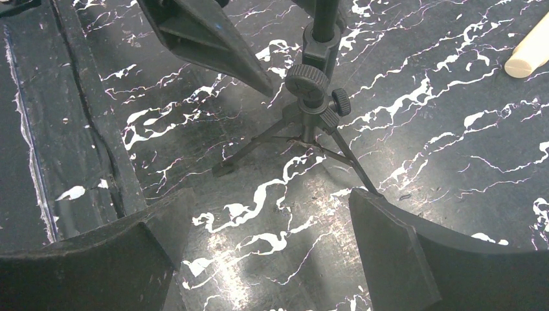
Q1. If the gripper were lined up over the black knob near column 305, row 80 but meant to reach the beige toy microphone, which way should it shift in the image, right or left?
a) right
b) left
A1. a)

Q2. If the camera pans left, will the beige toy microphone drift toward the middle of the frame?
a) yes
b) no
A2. b)

